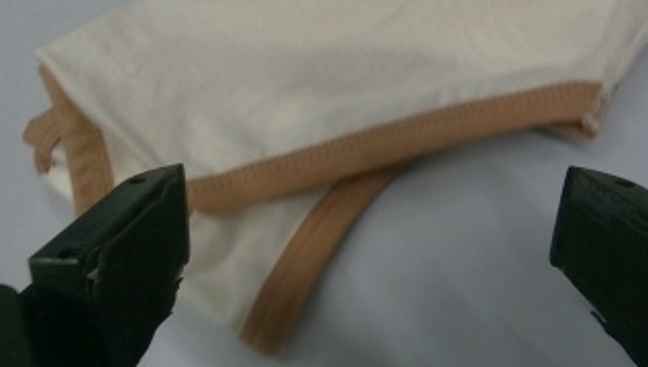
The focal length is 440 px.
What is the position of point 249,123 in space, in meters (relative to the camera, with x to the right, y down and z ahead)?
(-0.023, -0.019, 0.137)

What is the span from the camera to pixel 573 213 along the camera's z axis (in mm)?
87

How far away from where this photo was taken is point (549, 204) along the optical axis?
13.3 cm

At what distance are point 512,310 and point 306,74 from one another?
0.313ft

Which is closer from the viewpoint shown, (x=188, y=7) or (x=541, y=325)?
(x=541, y=325)

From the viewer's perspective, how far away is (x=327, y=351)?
120mm

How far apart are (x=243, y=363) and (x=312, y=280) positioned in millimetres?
29

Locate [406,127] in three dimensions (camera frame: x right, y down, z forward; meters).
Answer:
(0.025, -0.017, 0.133)

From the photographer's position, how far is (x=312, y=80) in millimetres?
148

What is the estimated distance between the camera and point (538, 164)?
14.0 cm

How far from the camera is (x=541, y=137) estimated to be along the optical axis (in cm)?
14.5

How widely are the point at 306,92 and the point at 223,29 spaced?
43mm

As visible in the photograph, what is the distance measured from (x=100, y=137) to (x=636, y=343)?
0.141m

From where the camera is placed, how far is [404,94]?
146mm

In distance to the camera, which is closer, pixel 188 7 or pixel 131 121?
pixel 131 121

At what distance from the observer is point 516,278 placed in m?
0.124

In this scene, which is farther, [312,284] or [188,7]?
[188,7]

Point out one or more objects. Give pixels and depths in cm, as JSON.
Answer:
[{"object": "tan edging", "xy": [343, 160], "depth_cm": 13.2}]
